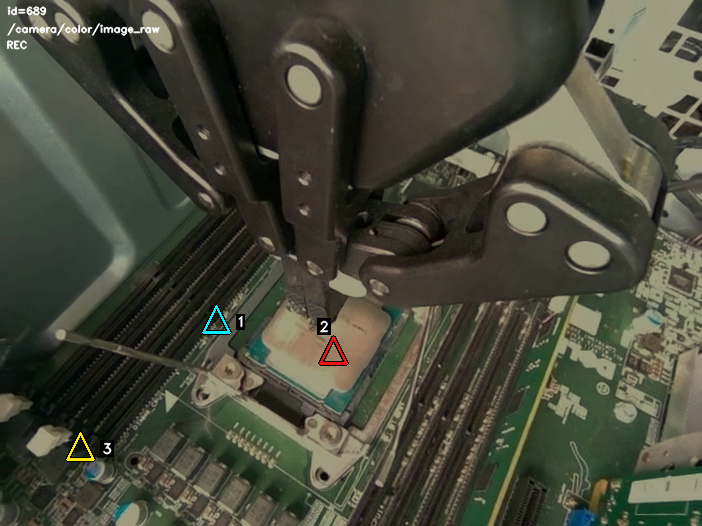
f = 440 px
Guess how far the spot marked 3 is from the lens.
Around 5.7 inches
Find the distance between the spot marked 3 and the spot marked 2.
Around 3.7 inches
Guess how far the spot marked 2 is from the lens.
Around 6.8 inches
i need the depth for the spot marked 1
Around 7.4 inches
